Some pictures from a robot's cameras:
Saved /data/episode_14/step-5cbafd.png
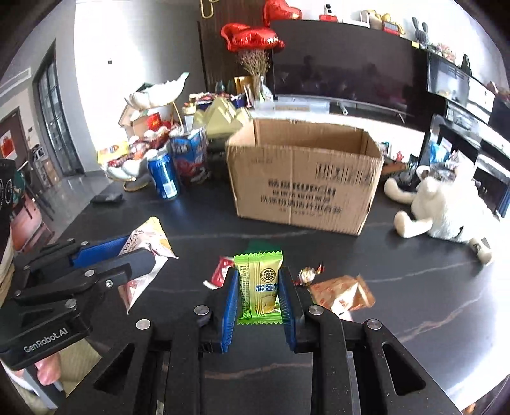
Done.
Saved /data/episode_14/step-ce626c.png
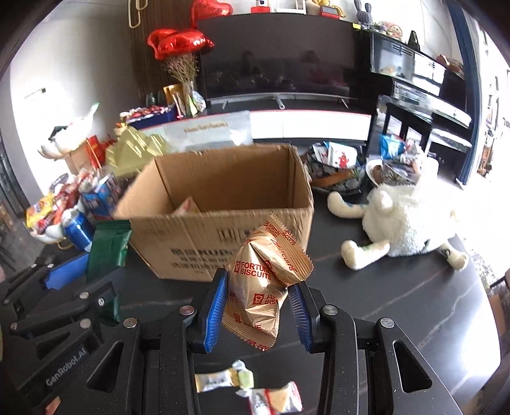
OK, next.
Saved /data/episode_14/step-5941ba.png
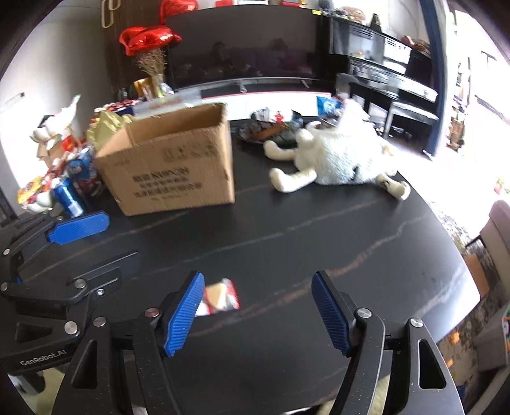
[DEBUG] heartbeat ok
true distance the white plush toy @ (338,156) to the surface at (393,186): 0.153 metres
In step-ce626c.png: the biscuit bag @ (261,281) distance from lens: 0.103 metres
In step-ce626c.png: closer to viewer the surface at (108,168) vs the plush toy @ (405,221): the plush toy @ (405,221)
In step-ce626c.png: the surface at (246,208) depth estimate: 0.371 metres
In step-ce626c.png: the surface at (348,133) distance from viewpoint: 1.242 metres
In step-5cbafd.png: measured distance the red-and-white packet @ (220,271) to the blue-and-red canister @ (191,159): 0.299 metres
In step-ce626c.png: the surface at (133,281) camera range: 0.296 metres
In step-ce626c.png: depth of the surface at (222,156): 0.294 metres
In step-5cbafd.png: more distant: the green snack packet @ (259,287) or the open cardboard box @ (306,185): the open cardboard box
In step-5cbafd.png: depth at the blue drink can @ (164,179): 0.409 metres
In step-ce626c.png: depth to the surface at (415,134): 1.195 metres
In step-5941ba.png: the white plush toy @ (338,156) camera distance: 0.340 metres
